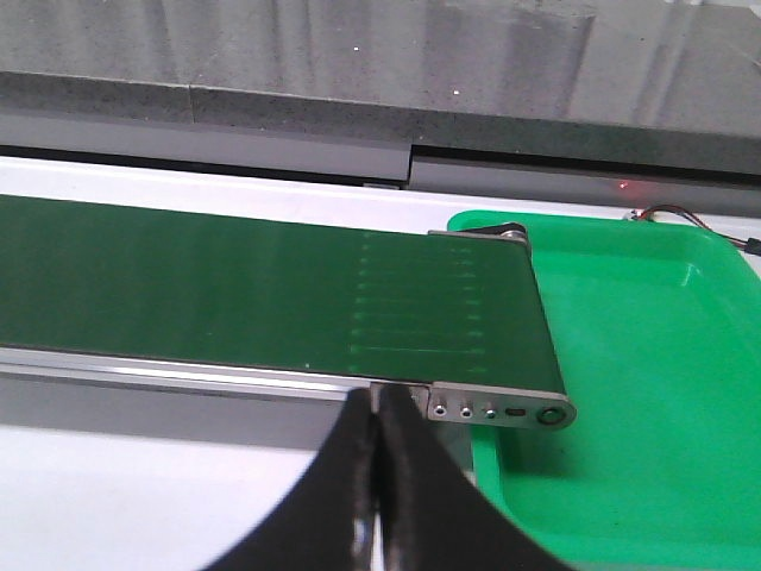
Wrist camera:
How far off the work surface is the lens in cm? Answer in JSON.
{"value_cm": 31.4}
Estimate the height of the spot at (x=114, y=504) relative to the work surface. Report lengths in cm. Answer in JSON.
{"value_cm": 0.0}
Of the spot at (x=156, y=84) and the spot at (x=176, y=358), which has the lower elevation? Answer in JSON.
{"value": "spot at (x=176, y=358)"}
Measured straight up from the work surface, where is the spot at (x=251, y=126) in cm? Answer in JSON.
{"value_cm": 6.1}
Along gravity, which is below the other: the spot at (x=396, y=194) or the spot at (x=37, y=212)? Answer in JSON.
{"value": "spot at (x=396, y=194)"}
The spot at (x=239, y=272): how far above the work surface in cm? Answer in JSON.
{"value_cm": 6.9}
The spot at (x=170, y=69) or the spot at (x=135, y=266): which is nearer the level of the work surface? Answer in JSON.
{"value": "spot at (x=135, y=266)"}
